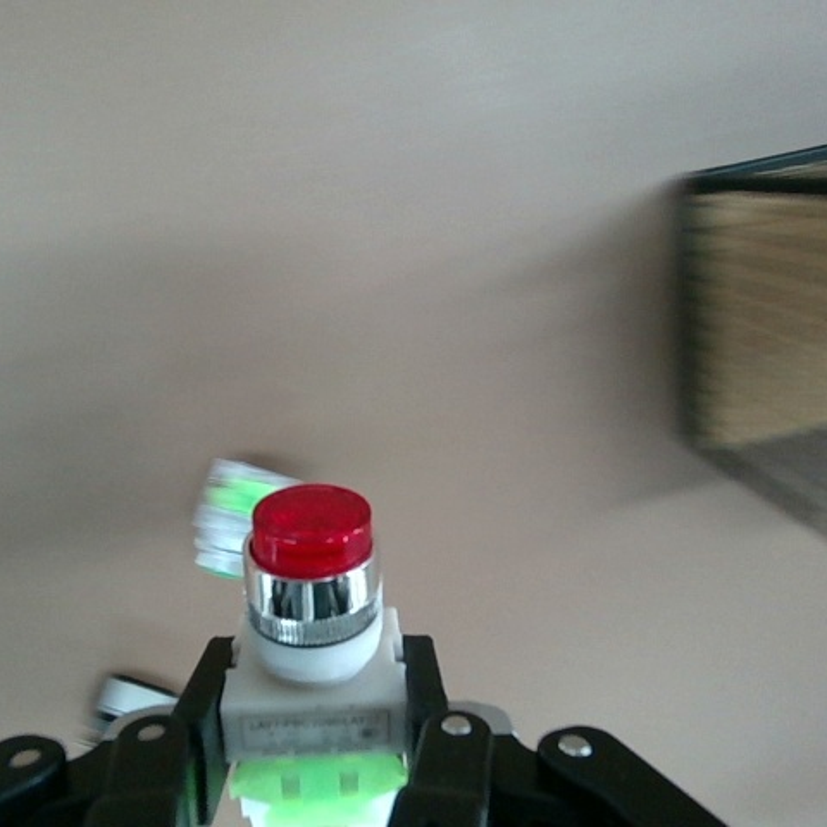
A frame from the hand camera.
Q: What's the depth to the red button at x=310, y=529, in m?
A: 0.131
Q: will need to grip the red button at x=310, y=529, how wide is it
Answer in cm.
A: 2.4
